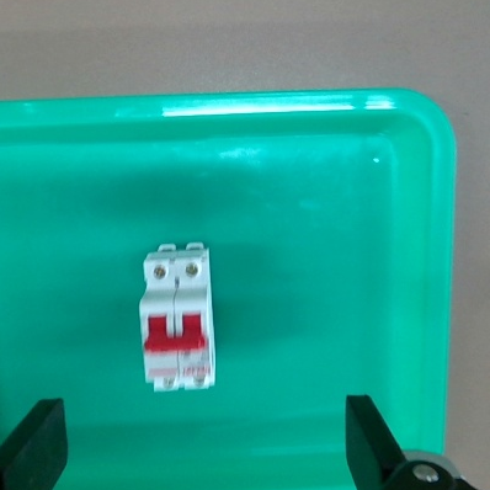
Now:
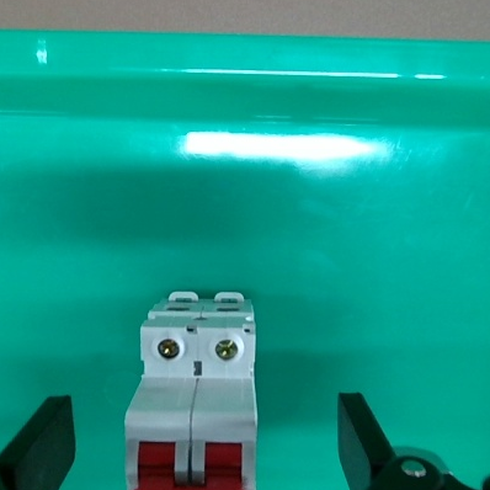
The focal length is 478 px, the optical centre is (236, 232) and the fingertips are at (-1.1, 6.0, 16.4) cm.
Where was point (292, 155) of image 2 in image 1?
[228, 159]
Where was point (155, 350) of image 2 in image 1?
[152, 273]
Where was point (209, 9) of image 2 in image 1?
[170, 72]
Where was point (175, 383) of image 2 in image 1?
[164, 289]
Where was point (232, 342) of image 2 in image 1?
[194, 266]
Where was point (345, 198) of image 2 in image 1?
[261, 182]
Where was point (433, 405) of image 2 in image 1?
[325, 305]
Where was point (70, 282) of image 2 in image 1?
[98, 244]
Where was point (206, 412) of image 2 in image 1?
[181, 300]
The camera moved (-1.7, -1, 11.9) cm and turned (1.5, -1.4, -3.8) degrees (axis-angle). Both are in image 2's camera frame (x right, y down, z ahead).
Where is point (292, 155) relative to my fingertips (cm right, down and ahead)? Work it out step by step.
Same point in image 1: (228, 159)
Lens distortion: small
Without the rotation = (228, 159) rotated by (-1.5, 1.4, 3.8) degrees = (244, 172)
Shift in x = 244 − 292 = -48 px
Pixels from centre = 244 − 236 = 8 px
Depth = (focal length × move right − pixels from centre × move ahead) / shift = (478 × (-1.7) − 8 × 11.9) / (-48) = (-812.6 − 95.2) / (-48) = -907.8 / (-48) = 18.9 cm
Right of the camera = (x − centre x) × depth / focal length = (292 − 236) × 18.9 / 478 = 2.2 cm
Down from the camera = (y − centre y) × depth / focal length = (155 − 232) × 18.9 / 478 = -3.0 cm
Offset = (right, down, depth) − fingertips = (2.2, -3.0, 18.9) − (-1.1, 6.0, 16.4) = (3.3, -9.0, 2.5) cm
If I closed now, would that point be between the fingertips? no
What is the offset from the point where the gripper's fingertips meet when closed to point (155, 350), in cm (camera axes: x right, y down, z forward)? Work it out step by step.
Same point in image 1: (152, 273)
Lens distortion: small
Without the rotation = (152, 273) rotated by (-1.5, 1.4, 3.8) degrees = (161, 280)
Shift in y = 280 − 350 = -70 px
Pixels from centre = 280 − 232 = 48 px
Depth = (focal length × move down − pixels from centre × move ahead) / shift = (478 × (-1) − 48 × 11.9) / (-70) = (-478 − 571.2) / (-70) = -1049.2 / (-70) = 15.0 cm
Right of the camera = (x − centre x) × depth / focal length = (155 − 236) × 15.0 / 478 = -2.5 cm
Down from the camera = (y − centre y) × depth / focal length = (350 − 232) × 15.0 / 478 = 3.7 cm
Offset = (right, down, depth) − fingertips = (-2.5, 3.7, 15.0) − (-1.1, 6.0, 16.4) = (-1.4, -2.3, -1.4) cm
If I closed now, would that point be between the fingertips? no
